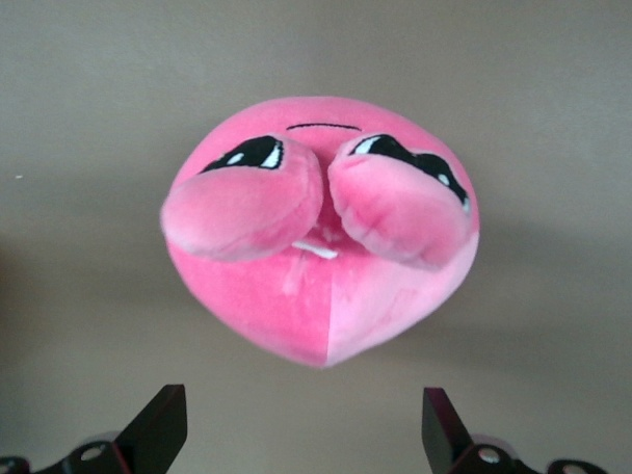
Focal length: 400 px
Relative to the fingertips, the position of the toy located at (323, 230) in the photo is higher.
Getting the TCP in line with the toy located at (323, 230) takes 0.6 centimeters right and 6.8 centimeters up.
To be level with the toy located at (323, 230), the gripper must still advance 0.9 centimeters.
